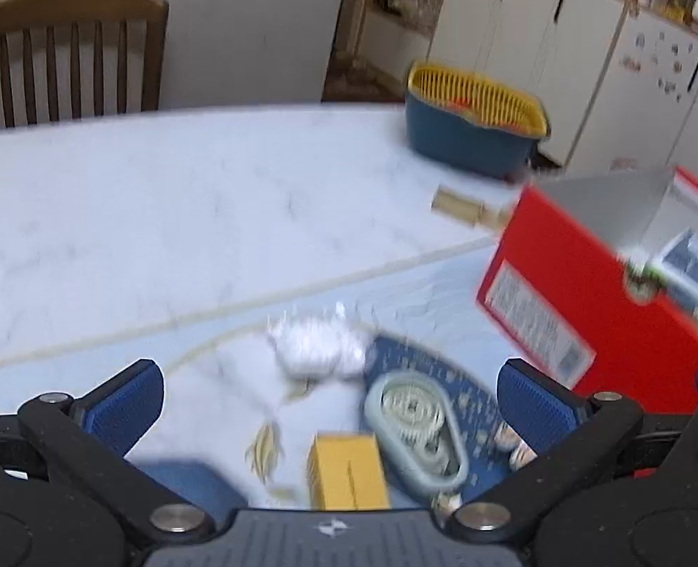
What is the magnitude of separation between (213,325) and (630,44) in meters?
2.08

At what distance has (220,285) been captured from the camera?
1.177 feet

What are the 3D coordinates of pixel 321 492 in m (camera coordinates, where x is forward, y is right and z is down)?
(0.227, -0.012, 0.097)

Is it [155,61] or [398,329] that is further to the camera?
[155,61]

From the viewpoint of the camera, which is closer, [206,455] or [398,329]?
[206,455]

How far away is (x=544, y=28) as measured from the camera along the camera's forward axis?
2.01m

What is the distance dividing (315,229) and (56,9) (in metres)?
0.84

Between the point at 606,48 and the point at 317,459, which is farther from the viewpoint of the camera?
the point at 606,48

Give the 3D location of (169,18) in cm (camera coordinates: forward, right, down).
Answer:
(105.3, -42.0, -61.5)

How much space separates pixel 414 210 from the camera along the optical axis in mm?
489

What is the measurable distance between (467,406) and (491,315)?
9.2cm

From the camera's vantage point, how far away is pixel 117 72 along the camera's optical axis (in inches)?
39.52

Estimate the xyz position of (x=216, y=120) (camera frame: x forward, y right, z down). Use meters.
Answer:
(0.543, -0.147, -0.180)

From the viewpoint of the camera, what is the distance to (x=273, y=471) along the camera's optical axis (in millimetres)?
262

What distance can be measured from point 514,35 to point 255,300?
2290 millimetres

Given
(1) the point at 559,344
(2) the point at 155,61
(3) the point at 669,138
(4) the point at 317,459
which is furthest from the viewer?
(3) the point at 669,138

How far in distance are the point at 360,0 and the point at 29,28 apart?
99.63 inches

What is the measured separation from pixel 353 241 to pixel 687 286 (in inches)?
12.93

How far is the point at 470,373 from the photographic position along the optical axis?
1.134 ft

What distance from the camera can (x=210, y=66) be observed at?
3.938ft

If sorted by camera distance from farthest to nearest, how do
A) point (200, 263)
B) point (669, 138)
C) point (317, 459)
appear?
point (669, 138) > point (200, 263) > point (317, 459)

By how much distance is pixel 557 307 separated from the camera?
33.5 centimetres

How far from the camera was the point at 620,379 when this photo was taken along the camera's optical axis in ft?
0.98
